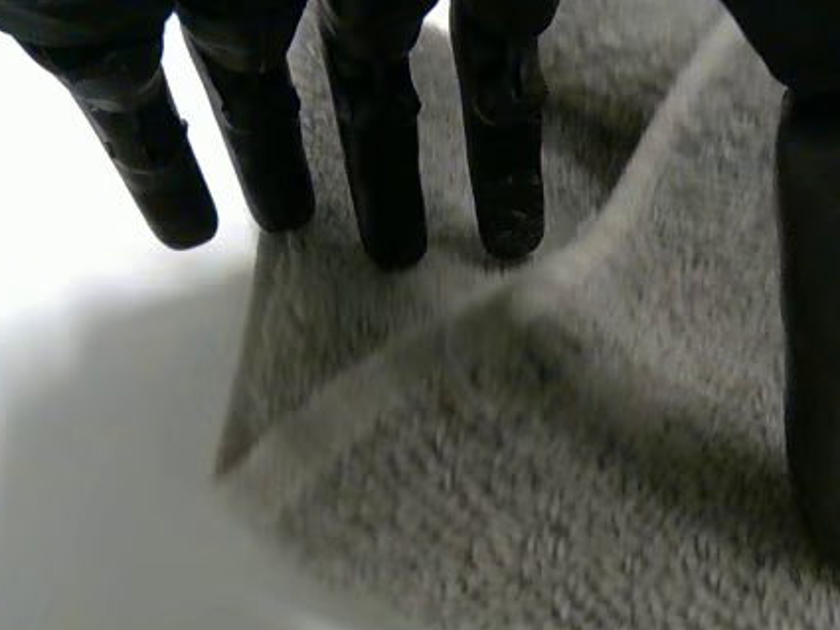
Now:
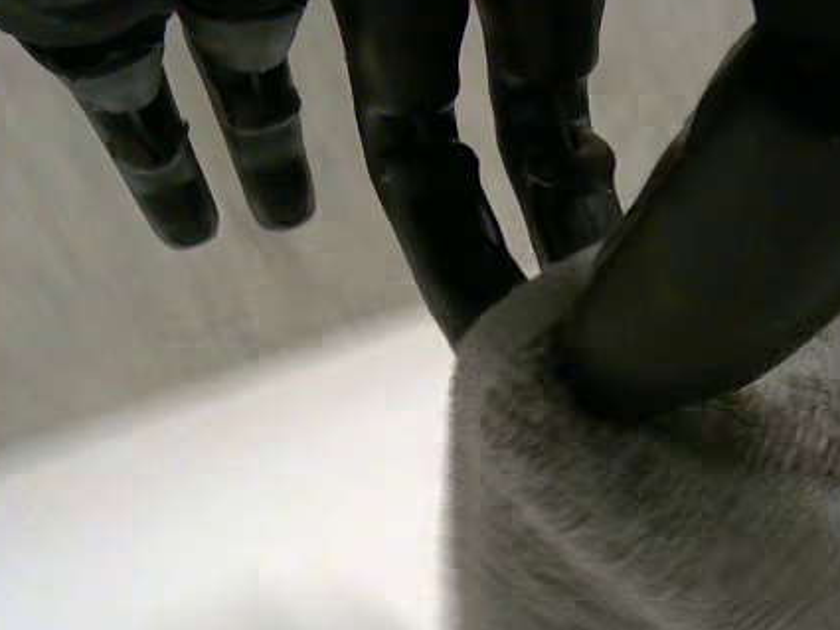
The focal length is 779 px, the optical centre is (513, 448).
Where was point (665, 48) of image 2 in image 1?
out of view
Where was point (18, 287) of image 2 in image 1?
out of view
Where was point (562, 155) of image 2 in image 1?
moved
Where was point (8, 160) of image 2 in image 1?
out of view
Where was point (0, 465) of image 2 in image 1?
out of view
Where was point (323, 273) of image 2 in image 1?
out of view
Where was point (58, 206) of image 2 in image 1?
out of view
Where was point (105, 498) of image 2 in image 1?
out of view
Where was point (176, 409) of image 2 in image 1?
out of view
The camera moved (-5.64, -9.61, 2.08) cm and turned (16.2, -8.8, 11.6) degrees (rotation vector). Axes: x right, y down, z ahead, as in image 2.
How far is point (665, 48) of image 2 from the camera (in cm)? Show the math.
In image 1: out of view, so can't triangulate
Depth by eye ≈ 78.2 cm
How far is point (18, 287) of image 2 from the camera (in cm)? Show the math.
In image 1: out of view, so can't triangulate
Depth by eye ≈ 53.6 cm
